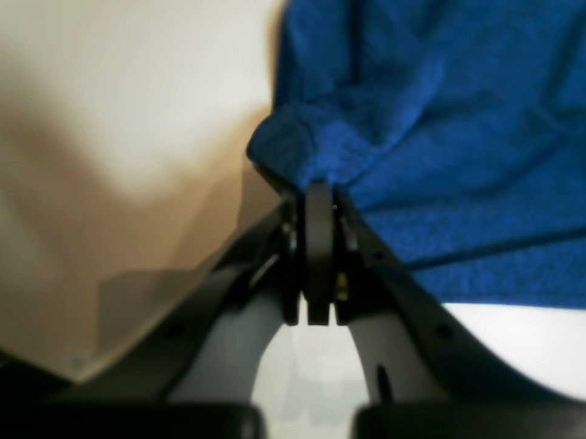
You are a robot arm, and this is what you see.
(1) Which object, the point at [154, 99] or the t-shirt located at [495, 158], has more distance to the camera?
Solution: the point at [154, 99]
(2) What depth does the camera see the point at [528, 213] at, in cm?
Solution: 14.2 centimetres
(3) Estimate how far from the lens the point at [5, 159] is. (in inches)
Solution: 7.2 inches
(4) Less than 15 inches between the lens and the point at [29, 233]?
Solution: yes
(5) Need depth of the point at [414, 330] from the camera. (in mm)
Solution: 61 millimetres
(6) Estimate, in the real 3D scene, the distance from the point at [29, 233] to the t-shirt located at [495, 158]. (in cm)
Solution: 23.3 centimetres
